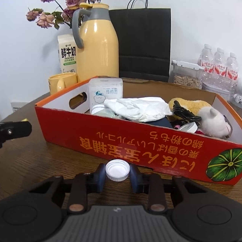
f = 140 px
What's the depth of the red cardboard box seen at (154, 149) in this frame? Approximately 15.0 cm
How far back from the lens is the spot at pixel (41, 77)? Approximately 75.6 cm
Let me know the depth of the spot at pixel (83, 89). Approximately 31.5 cm
Is the spot at pixel (70, 91) out past 20 cm from the camera? (Y/N) Y
Please give distance of the spot at pixel (41, 77) from the red cardboard box seen at (154, 149). Approximately 87.3 cm
What's the distance from my viewpoint to the spot at pixel (91, 19)? Approximately 32.7 cm
In the actual world, the spot at pixel (132, 70) is how far from the spot at pixel (91, 19)? Approximately 24.4 cm
